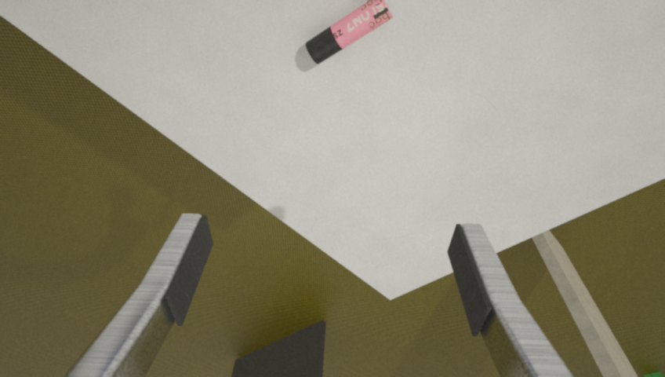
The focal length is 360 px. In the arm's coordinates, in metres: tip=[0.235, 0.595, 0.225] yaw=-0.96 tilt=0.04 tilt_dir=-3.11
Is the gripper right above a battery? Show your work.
Battery: at (348, 30)
Going straight down, the gripper lands at: (340, 80)
Offset right in the image ~ 0.004 m
Offset up in the image ~ 0.035 m
Image right, in the arm's axes = (cos(yaw), sin(yaw)) = (cos(-0.96), sin(-0.96)) = (0.574, -0.819)
Image up, in the arm's axes = (-sin(yaw), cos(yaw)) = (0.819, 0.574)
Move = offset right * image right + offset up * image up = 0.004 * (0.574, -0.819) + 0.035 * (0.819, 0.574) = (0.031, 0.017) m
Target = tip + move = (0.235, 0.595) + (0.031, 0.017) = (0.266, 0.612) m
Length of the move = sqrt(0.031**2 + 0.017**2) = 0.035 m
Lined up (within 0.02 m)? 0.035 >= 0.02, so no
